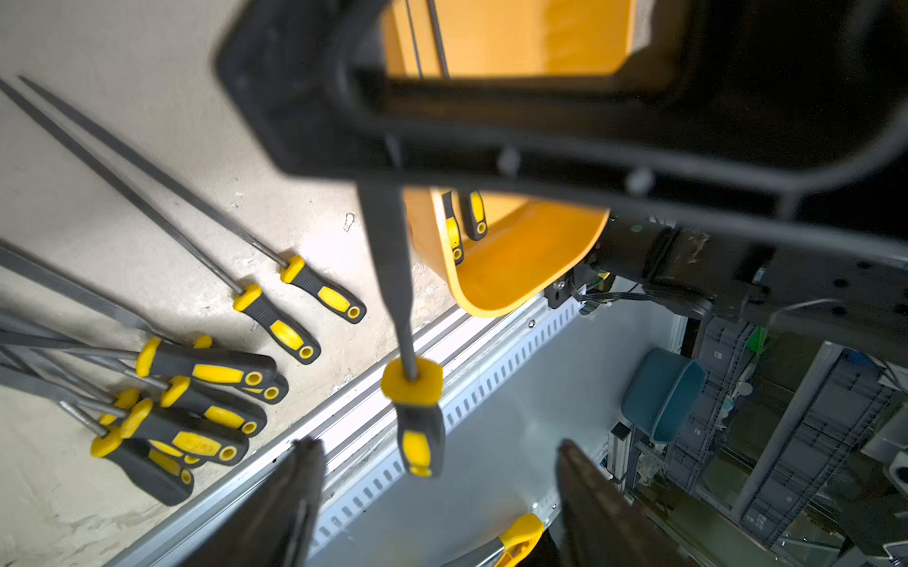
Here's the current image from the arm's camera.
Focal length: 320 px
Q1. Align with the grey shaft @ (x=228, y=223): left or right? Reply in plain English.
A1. I'd say left.

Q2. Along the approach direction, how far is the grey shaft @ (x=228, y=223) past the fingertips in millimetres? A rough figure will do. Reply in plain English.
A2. The grey shaft @ (x=228, y=223) is 93 millimetres ahead.

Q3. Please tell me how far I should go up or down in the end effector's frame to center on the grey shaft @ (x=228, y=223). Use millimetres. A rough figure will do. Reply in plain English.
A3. Looks like 38 millimetres up.

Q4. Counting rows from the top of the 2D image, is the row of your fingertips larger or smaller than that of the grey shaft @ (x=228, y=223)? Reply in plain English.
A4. The row number is larger for the fingertips.

